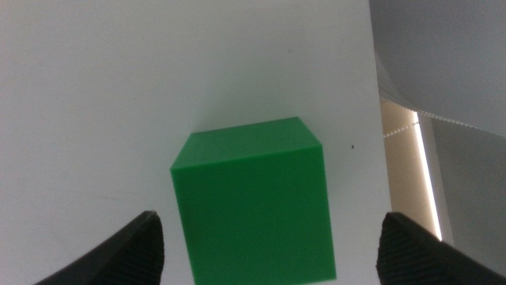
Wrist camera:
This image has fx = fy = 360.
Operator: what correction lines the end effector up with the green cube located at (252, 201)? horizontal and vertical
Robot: Lining up the fingers on the green cube located at (252, 201) means moving them 1cm left and 1cm up.
